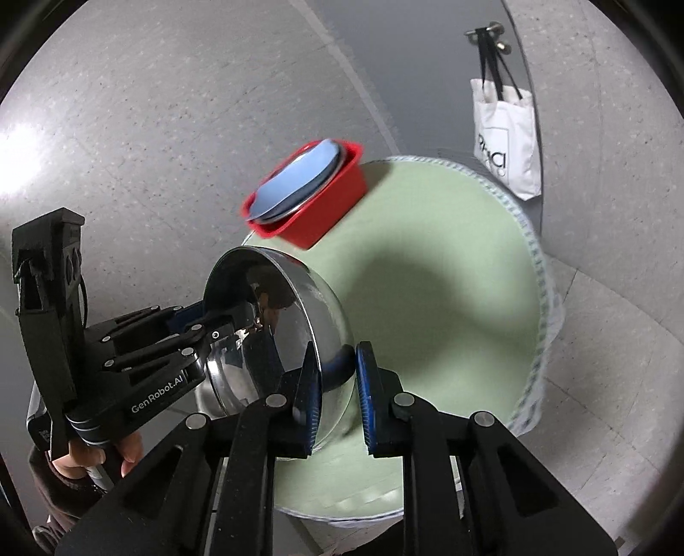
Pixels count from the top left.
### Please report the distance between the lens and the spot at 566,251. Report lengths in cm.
88.2 centimetres

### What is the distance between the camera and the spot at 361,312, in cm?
32.5 centimetres

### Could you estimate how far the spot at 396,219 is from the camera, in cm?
37.7 centimetres

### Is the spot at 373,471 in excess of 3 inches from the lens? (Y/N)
Y

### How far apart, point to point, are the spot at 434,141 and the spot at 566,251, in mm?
832 millimetres

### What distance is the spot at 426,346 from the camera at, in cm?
26.0 centimetres

